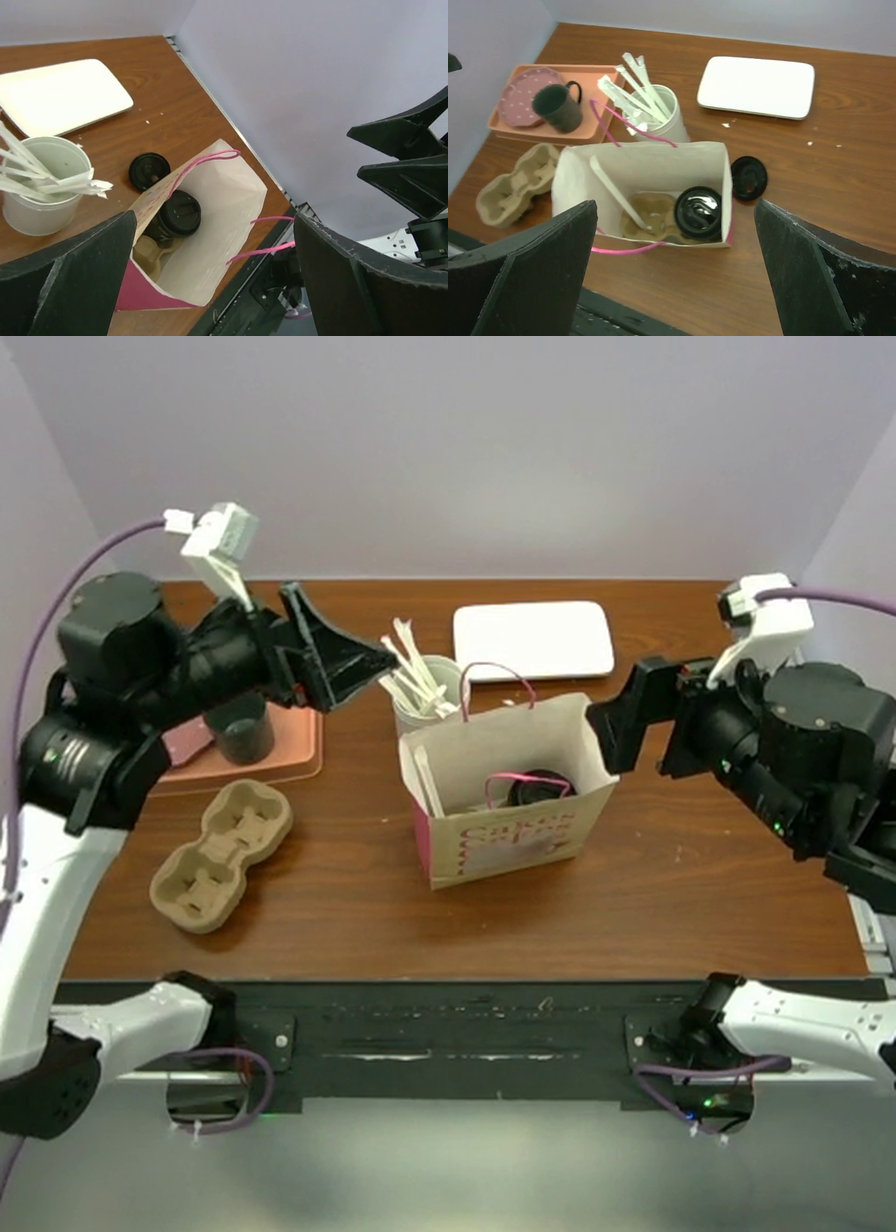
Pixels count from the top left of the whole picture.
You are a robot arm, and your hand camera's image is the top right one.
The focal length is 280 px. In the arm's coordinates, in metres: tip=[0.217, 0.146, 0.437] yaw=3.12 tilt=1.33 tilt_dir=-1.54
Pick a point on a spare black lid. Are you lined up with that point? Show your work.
Spare black lid: pixel (749, 177)
Where the gripper would land if lowered vertically: (718, 277)
Offset right in the picture ≈ 0.074 m
Offset up in the picture ≈ 0.188 m
Picture right, in the arm's axes = (cos(yaw), sin(yaw)) = (cos(3.12), sin(3.12)) = (-1.000, 0.022)
Picture up, in the arm's axes = (-sin(yaw), cos(yaw)) = (-0.022, -1.000)
Move = offset right × picture right + offset up × picture up = 0.074 × (-1.000, 0.022) + 0.188 × (-0.022, -1.000) = (-0.078, -0.186) m
Target = tip + move = (0.217, 0.146) + (-0.078, -0.186) = (0.139, -0.040) m
Distance to move = √((-0.078)² + (-0.186)²) = 0.202 m
Lined up (within 0.02 m)? 0.202 ≥ 0.02, so no
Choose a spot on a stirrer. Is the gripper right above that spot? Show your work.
Stirrer: pixel (612, 189)
Where the gripper would land if lowered vertically: (718, 277)
Offset right in the picture ≈ -0.160 m
Offset up in the picture ≈ 0.127 m
Picture right, in the arm's axes = (cos(yaw), sin(yaw)) = (cos(3.12), sin(3.12)) = (-1.000, 0.022)
Picture up, in the arm's axes = (-sin(yaw), cos(yaw)) = (-0.022, -1.000)
Move = offset right × picture right + offset up × picture up = -0.160 × (-1.000, 0.022) + 0.127 × (-0.022, -1.000) = (0.157, -0.131) m
Target = tip + move = (0.217, 0.146) + (0.157, -0.131) = (0.374, 0.015) m
Distance to move = √(0.157² + (-0.131)²) = 0.204 m
Lined up (within 0.02 m)? 0.204 ≥ 0.02, so no
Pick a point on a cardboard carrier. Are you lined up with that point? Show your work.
Cardboard carrier: pixel (647, 213)
Where the gripper would land if lowered vertically: (718, 277)
Offset right in the picture ≈ -0.138 m
Offset up in the picture ≈ 0.124 m
Picture right, in the arm's axes = (cos(yaw), sin(yaw)) = (cos(3.12), sin(3.12)) = (-1.000, 0.022)
Picture up, in the arm's axes = (-sin(yaw), cos(yaw)) = (-0.022, -1.000)
Move = offset right × picture right + offset up × picture up = -0.138 × (-1.000, 0.022) + 0.124 × (-0.022, -1.000) = (0.135, -0.127) m
Target = tip + move = (0.217, 0.146) + (0.135, -0.127) = (0.352, 0.019) m
Distance to move = √(0.135² + (-0.127)²) = 0.185 m
Lined up (within 0.02 m)? 0.185 ≥ 0.02, so no
